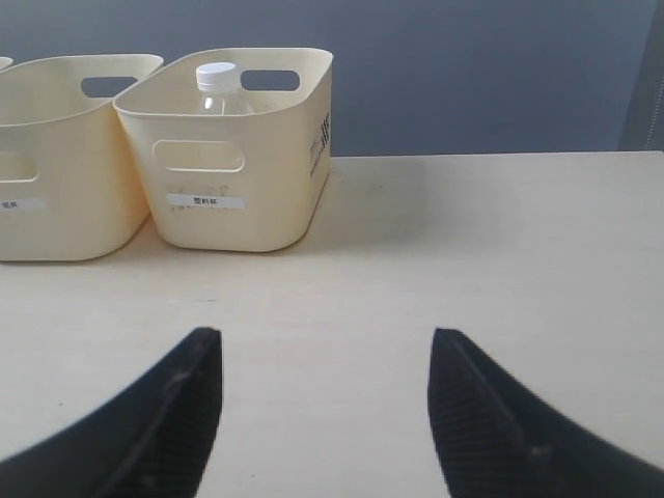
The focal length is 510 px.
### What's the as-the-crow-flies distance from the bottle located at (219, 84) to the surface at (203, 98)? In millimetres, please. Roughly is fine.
26

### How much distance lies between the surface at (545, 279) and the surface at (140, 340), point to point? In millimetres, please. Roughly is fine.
333

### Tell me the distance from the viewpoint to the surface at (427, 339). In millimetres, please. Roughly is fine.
381

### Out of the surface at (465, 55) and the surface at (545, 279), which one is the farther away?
surface at (465, 55)

